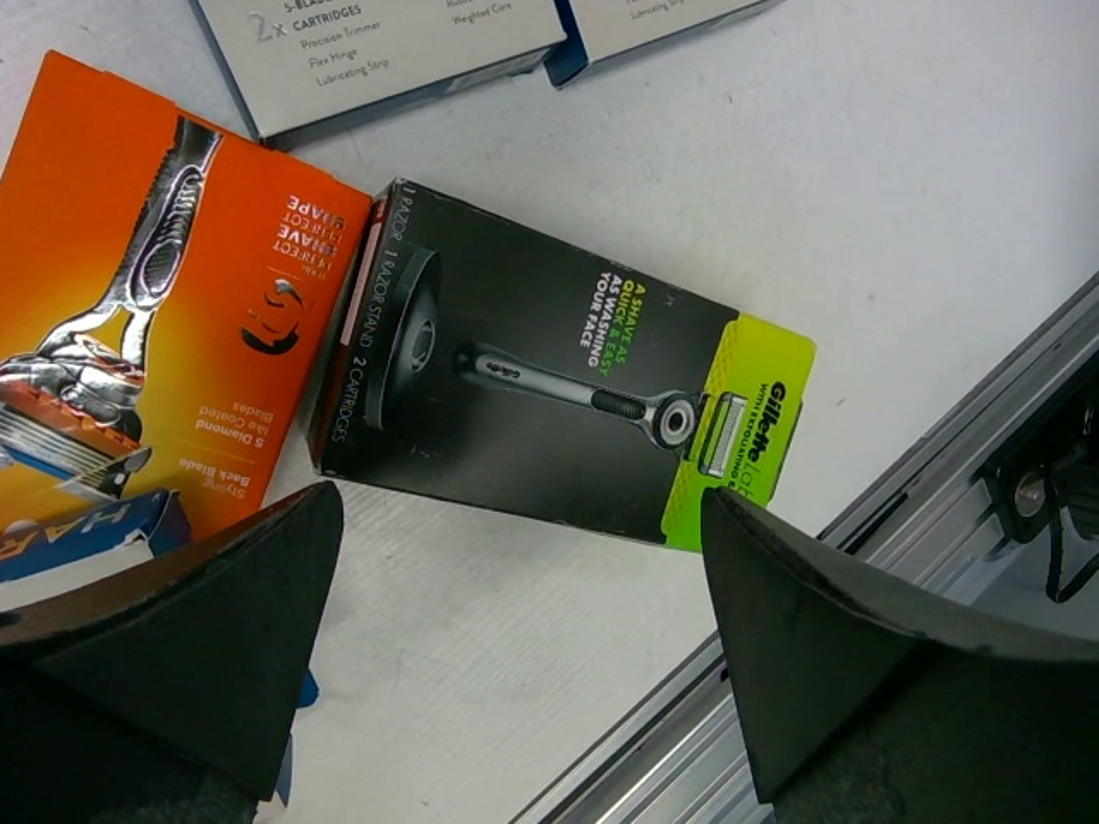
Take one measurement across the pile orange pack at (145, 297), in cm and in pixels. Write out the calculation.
Real size ≈ 13.1 cm
Edges: (64, 511), (212, 125)
Size in the image = √((212 - 64)² + (511 - 125)²) = 413 px
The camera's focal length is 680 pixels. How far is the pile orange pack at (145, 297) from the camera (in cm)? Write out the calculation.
Distance = focal length · real size / size in the image = 680 · 13.1 / 413 = 21.6 cm
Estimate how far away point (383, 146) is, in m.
0.253
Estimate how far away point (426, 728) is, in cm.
30.2
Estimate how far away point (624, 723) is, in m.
0.345
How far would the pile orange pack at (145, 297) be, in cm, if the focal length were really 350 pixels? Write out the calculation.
Distance = focal length · real size / size in the image = 350 · 13.1 / 413 = 11.1 cm
